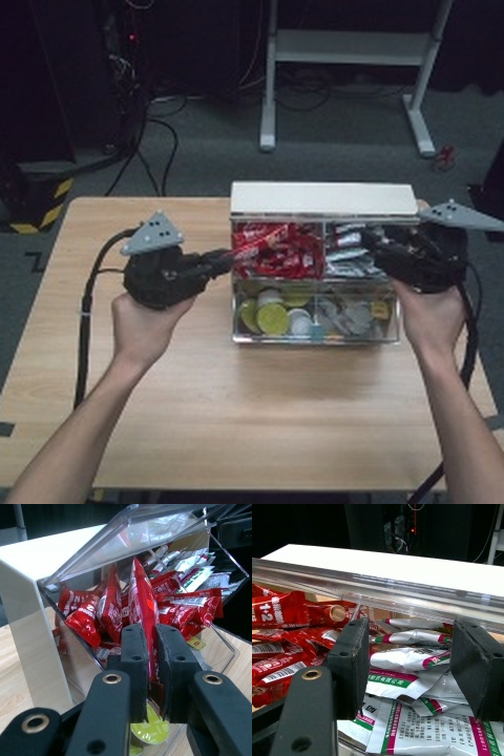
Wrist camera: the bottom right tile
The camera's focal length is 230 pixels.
point-to-point distance the white sachets at (414, 677)–the spot at pixel (327, 543): 1207mm
the spot at pixel (395, 624) depth value: 181mm
the white sachets at (414, 677) range from camera: 140mm
